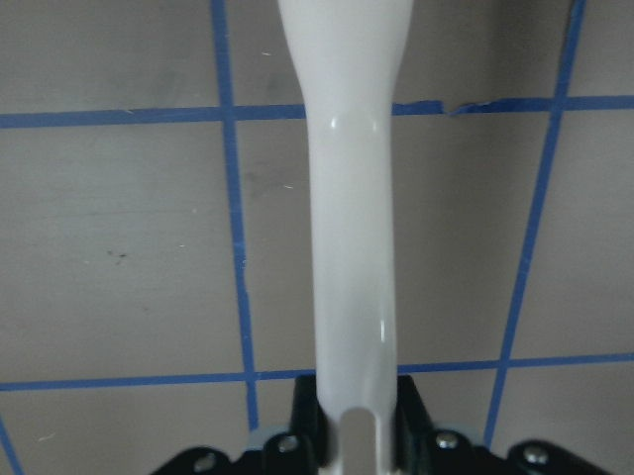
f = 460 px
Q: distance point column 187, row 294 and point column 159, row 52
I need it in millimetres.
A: Approximately 189mm.
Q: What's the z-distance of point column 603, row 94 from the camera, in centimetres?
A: Approximately 32.6cm.
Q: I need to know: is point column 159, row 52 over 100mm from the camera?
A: Yes.
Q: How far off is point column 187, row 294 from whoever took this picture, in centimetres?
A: Approximately 38.7cm.
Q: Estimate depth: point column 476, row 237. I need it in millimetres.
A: Approximately 375mm.
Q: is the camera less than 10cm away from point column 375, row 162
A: No.
